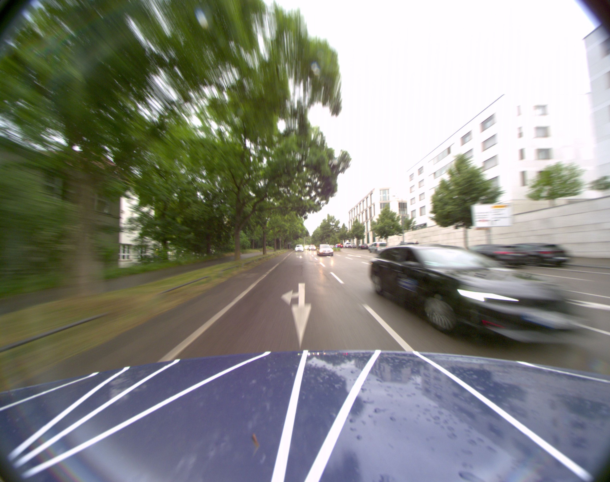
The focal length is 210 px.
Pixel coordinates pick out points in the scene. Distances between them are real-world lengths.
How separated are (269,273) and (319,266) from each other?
419 centimetres

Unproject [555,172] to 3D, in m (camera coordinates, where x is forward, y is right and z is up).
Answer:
(27.32, 31.81, 8.97)

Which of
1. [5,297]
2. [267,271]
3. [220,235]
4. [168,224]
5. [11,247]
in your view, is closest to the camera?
[5,297]

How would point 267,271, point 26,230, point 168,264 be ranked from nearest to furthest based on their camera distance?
point 26,230
point 267,271
point 168,264

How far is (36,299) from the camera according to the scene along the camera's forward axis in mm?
6563

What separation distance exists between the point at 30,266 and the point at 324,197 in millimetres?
13851

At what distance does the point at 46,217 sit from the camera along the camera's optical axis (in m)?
7.83

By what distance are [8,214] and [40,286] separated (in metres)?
2.45

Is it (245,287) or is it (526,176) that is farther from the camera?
(526,176)

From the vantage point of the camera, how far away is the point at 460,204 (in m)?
20.7

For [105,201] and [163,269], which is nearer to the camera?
[163,269]

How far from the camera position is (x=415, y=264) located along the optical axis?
6644mm

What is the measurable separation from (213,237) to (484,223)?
2701cm

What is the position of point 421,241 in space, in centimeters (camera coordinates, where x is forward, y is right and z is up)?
(3884, 2096, 31)

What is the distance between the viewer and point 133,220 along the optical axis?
20061 mm

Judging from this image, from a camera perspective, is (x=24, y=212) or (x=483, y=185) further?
(x=483, y=185)

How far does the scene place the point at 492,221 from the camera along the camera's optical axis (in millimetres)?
18246

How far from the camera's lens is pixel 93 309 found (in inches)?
167

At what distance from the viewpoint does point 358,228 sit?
58.2 metres

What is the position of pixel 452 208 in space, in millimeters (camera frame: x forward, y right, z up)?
(19093, 13075, 3124)

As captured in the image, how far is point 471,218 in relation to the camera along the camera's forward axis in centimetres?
2040

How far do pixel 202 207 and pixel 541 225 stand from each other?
30.9 meters

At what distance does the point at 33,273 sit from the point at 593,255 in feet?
107
